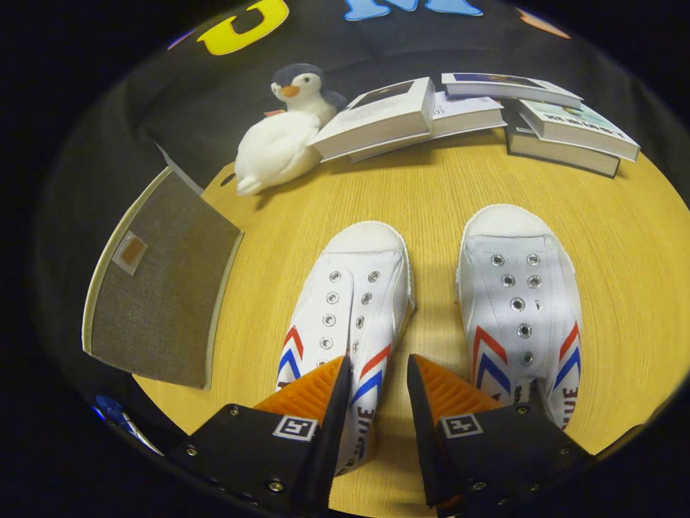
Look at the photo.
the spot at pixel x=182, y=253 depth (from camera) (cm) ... 24
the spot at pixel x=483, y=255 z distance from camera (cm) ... 13
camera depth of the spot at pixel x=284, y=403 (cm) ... 8
